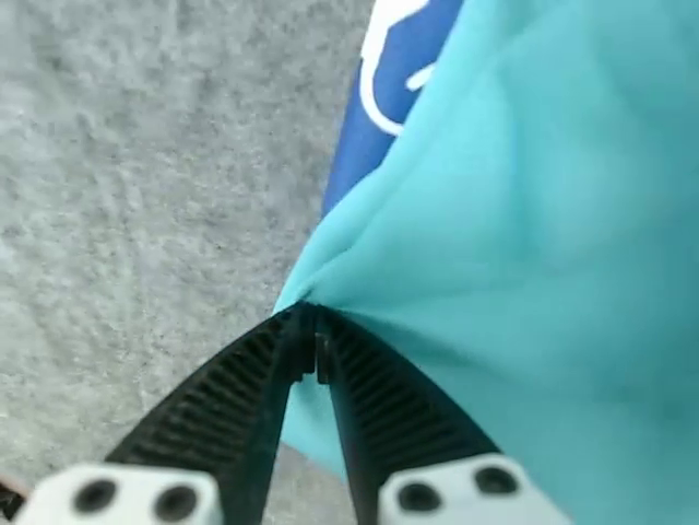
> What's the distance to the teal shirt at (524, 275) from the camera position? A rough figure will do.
11 centimetres
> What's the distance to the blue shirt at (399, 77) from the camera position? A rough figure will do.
9 centimetres
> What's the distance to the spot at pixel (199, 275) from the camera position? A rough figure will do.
14 centimetres
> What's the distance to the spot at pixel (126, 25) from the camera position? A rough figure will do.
11 centimetres
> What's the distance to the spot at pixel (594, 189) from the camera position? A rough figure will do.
10 centimetres
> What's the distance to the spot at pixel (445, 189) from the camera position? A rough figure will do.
10 centimetres
